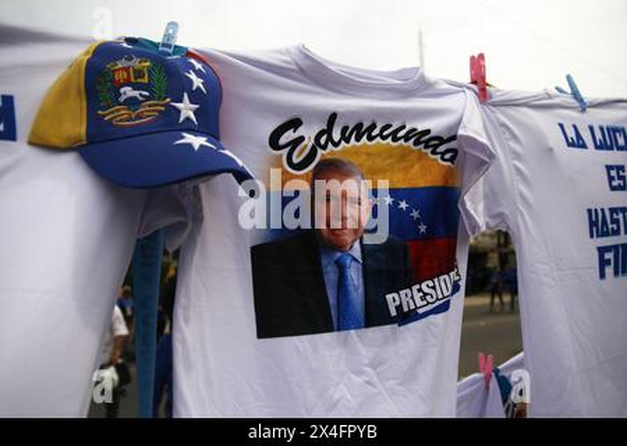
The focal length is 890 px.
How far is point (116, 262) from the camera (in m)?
1.148
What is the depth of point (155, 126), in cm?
114.6
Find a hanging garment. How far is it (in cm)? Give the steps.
Pixel: (297, 272)
Edges: (289, 414), (367, 71)
Span in pixels = √((367 − 289)² + (414 − 71)²) = 352 px
Real span ≈ 51.7 cm
Depth = focal length × real span / span in pixels = 890 × 51.7 / 352 = 130.7 cm
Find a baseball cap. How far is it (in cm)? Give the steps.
Pixel: (140, 113)
Edges: (48, 94), (251, 174)
Span in pixels = √((251 − 48)² + (174 − 94)²) = 218 px
Real span ≈ 27.9 cm
Depth = focal length × real span / span in pixels = 890 × 27.9 / 218 = 113.9 cm
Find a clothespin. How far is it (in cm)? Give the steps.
Pixel: (480, 75)
Edges: (477, 55), (484, 101)
Span in pixels = √((484 − 477)² + (101 − 55)²) = 47 px
Real span ≈ 7.8 cm
Depth = focal length × real span / span in pixels = 890 × 7.8 / 47 = 147.7 cm
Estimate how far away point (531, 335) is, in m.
1.517
